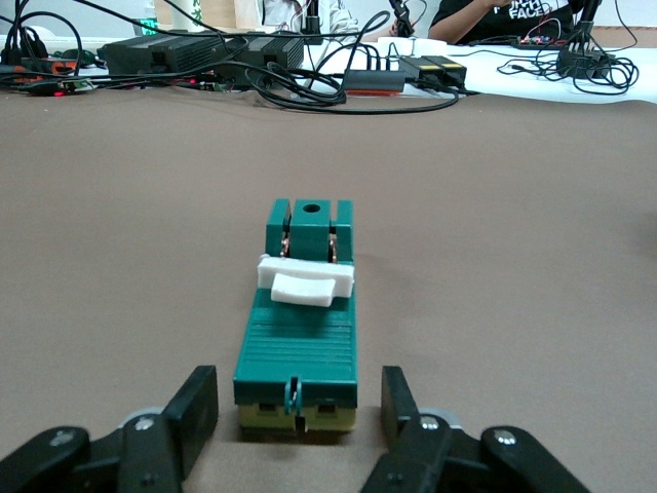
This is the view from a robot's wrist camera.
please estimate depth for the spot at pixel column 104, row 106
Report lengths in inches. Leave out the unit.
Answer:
20.9
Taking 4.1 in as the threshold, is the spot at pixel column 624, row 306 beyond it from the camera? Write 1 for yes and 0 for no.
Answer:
1
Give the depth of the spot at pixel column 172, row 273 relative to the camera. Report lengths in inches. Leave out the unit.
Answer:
9.1
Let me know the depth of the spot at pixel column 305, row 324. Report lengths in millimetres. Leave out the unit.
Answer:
157
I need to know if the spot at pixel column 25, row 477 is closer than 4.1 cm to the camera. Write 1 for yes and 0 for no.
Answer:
0
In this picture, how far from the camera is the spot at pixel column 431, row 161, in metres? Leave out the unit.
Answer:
0.377
